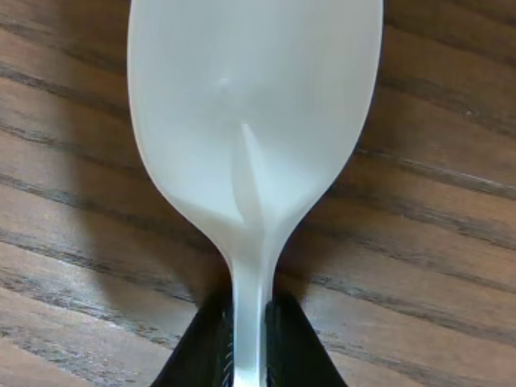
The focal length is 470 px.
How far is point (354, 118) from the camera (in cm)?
7.8
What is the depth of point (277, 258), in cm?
8.8
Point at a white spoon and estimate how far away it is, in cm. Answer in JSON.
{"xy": [258, 3], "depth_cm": 7.2}
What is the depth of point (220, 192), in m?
0.08
